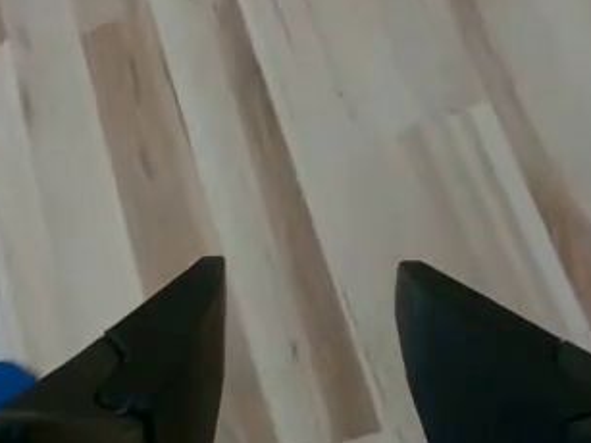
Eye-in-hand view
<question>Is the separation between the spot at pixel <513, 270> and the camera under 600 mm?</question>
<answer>yes</answer>
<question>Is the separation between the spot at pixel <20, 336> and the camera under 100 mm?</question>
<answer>no</answer>
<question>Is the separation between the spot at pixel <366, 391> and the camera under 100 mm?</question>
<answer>no</answer>
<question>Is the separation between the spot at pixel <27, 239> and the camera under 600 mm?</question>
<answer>yes</answer>
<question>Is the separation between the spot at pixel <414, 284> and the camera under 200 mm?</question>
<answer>yes</answer>
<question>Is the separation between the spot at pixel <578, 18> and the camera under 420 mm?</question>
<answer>yes</answer>
